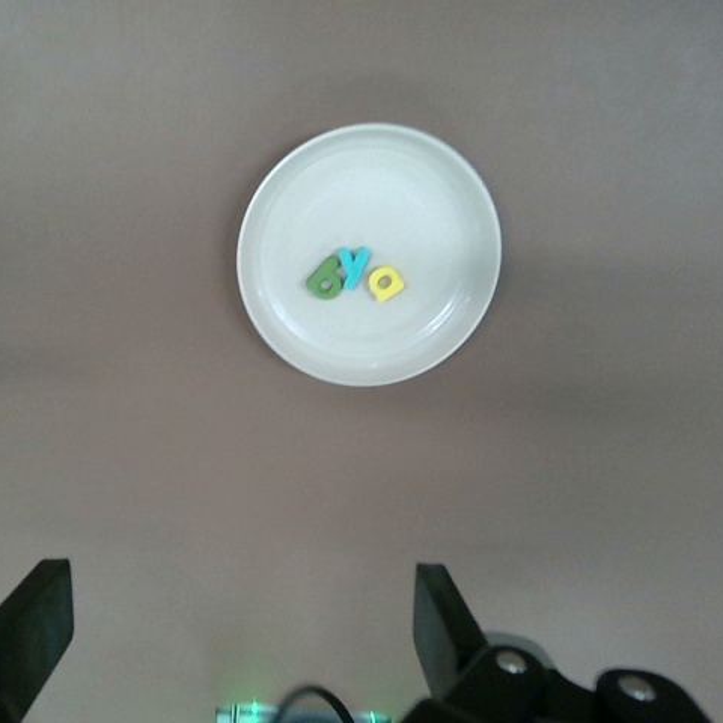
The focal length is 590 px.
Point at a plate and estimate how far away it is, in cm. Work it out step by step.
Position in the image: (384, 189)
Edge pixels: (237, 254), (499, 254)
Apparent size = 499 - 237 = 262 px
Actual size ~ 19.7 cm
Depth = focal length * actual size / apparent size = 590 * 19.7 / 262 = 44.4 cm
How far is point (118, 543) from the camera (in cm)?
56.6
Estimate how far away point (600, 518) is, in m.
0.541
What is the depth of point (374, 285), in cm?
46.0
